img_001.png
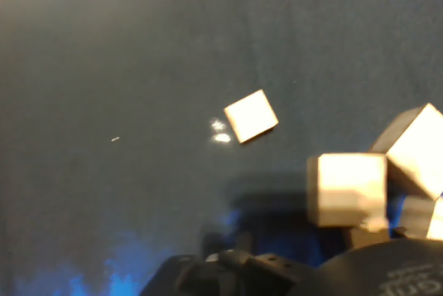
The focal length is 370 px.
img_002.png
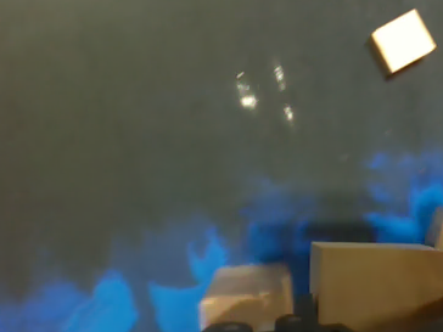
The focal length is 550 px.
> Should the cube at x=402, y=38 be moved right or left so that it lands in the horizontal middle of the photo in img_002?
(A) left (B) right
(A)
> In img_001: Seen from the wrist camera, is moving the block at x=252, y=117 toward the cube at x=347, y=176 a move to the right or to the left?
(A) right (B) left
(A)
